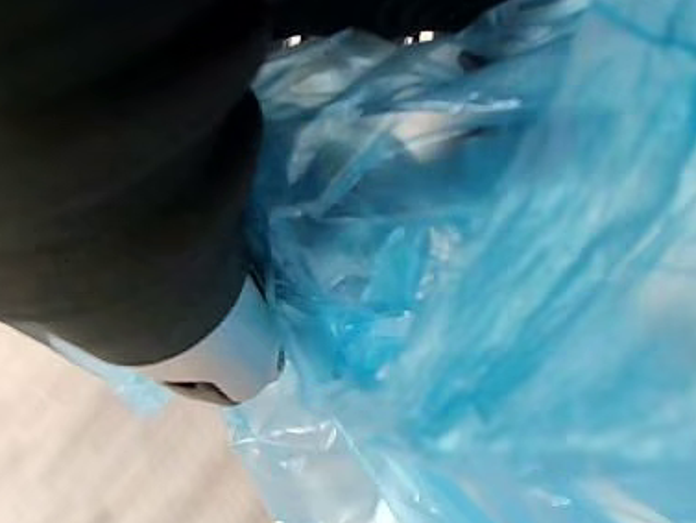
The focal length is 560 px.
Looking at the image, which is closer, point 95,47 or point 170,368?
point 95,47

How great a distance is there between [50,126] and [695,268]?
0.607 ft

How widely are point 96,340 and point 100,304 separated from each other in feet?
0.04

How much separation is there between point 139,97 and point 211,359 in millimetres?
58

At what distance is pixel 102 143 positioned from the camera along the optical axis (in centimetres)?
5.9

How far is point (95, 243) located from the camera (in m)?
0.07

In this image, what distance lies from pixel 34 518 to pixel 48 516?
5.7 centimetres

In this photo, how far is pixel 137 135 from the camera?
0.06 meters

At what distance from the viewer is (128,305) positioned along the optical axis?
82 millimetres

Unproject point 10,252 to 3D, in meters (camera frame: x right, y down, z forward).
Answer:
(-0.044, -0.001, 0.069)

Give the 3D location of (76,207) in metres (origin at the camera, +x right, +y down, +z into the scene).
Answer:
(-0.032, -0.006, 0.064)

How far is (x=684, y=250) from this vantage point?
17.8 cm

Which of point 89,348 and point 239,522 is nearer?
point 89,348

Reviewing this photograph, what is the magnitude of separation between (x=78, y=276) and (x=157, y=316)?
0.052 ft

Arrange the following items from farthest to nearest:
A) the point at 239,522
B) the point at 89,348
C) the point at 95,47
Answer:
the point at 239,522, the point at 89,348, the point at 95,47

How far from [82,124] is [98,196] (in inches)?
0.41

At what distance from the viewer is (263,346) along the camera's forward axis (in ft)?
0.38

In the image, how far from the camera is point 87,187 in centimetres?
6.2

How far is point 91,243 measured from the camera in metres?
0.07

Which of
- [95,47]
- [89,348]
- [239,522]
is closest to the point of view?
[95,47]

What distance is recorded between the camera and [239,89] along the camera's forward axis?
7.2 centimetres

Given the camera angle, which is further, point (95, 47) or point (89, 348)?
point (89, 348)

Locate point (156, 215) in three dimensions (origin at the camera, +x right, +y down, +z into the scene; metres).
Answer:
(-0.026, -0.006, 0.073)
